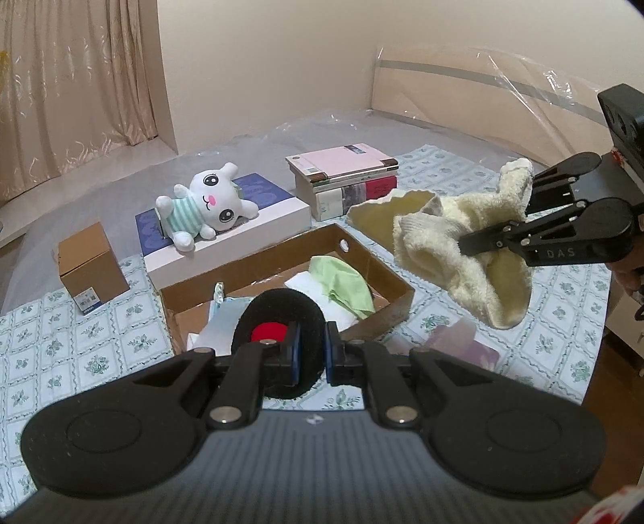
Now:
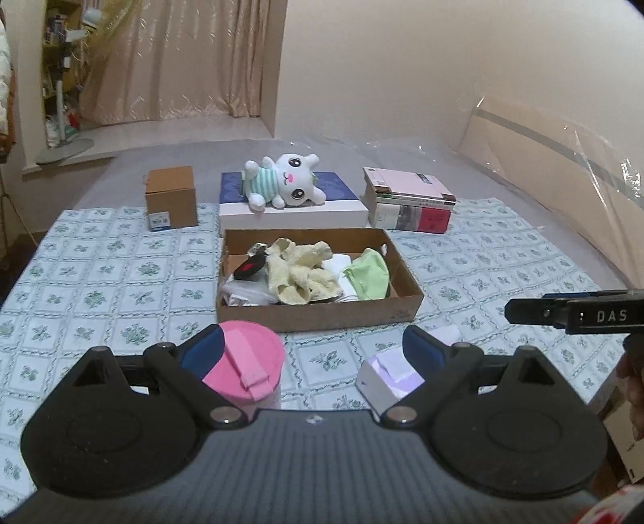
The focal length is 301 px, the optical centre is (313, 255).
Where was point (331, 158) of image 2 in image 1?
[247, 158]
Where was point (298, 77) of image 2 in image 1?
[187, 83]
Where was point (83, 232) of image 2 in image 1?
[18, 342]
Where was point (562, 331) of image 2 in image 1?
[552, 264]
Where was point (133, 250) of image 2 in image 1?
[73, 347]
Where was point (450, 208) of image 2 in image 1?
[394, 173]
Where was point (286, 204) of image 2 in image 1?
[217, 232]
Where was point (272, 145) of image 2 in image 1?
[178, 163]
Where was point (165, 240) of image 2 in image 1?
[101, 320]
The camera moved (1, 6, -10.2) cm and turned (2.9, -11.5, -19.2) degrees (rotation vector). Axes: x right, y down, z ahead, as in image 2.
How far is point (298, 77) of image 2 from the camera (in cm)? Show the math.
Same point in image 1: (187, 83)
Lens distortion: too large to triangulate
Depth ≈ 128.5 cm
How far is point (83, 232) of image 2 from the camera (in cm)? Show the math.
Same point in image 1: (18, 342)
Lens distortion: too large to triangulate
Depth ≈ 59.8 cm
